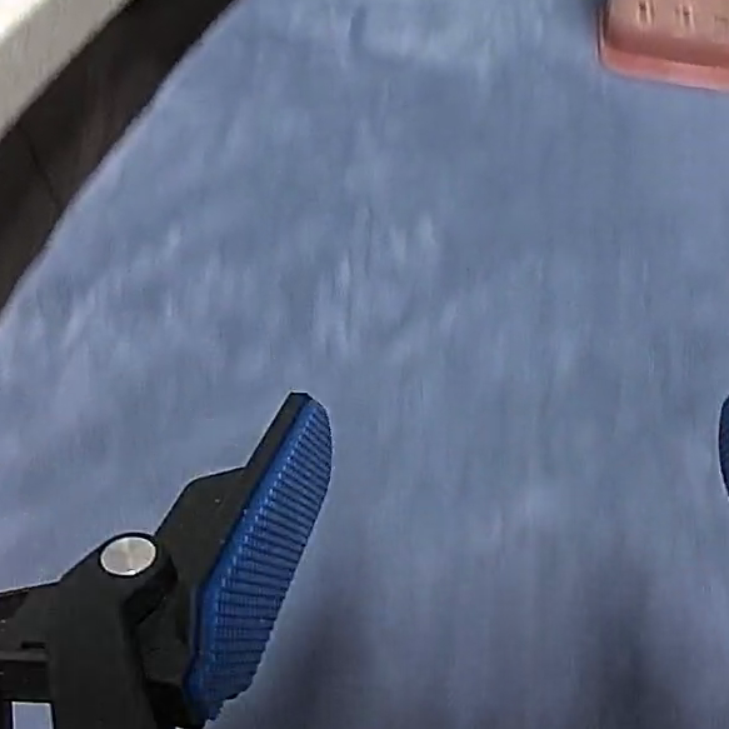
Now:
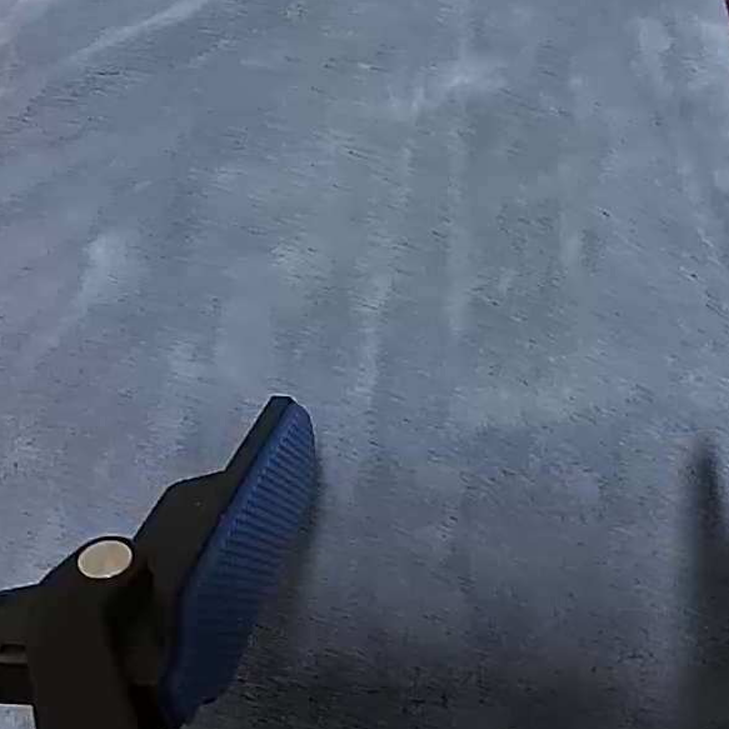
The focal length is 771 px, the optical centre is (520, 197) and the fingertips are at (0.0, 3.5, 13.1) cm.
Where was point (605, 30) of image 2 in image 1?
[656, 451]
